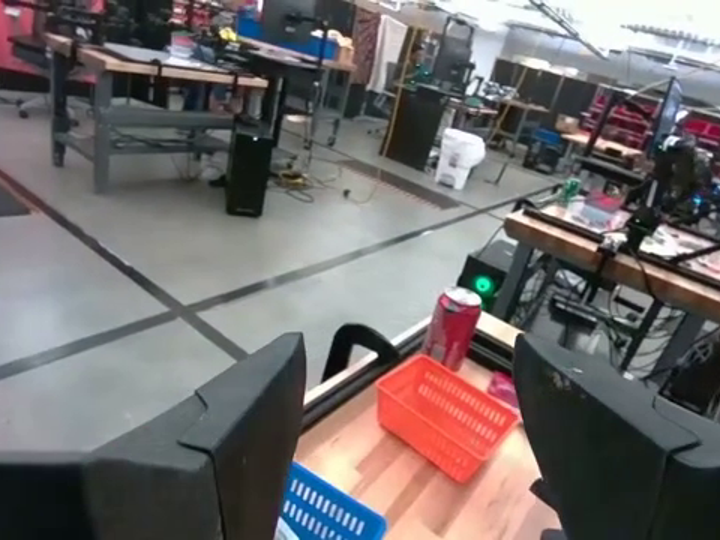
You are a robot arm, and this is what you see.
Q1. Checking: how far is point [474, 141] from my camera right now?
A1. 535 centimetres

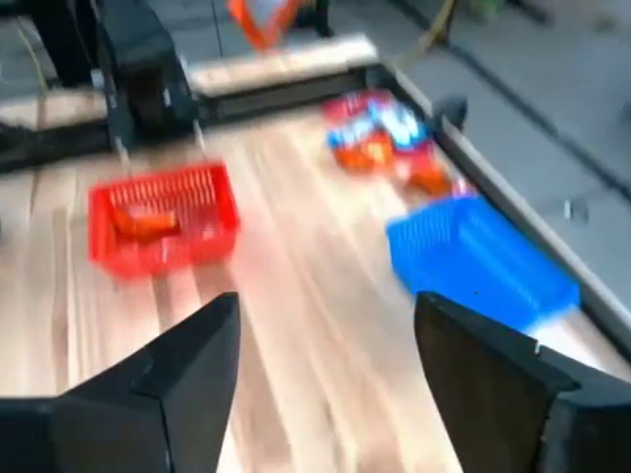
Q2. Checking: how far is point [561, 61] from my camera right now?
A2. 247 centimetres

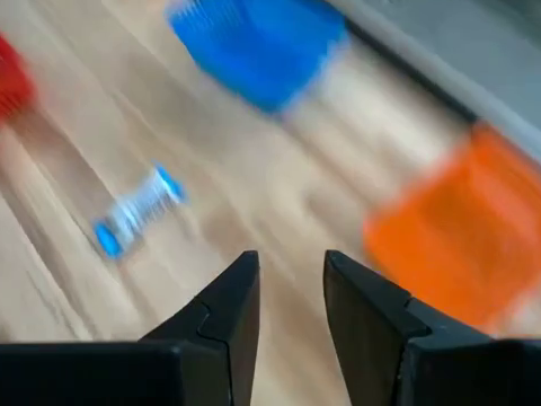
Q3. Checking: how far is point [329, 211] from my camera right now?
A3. 36 centimetres

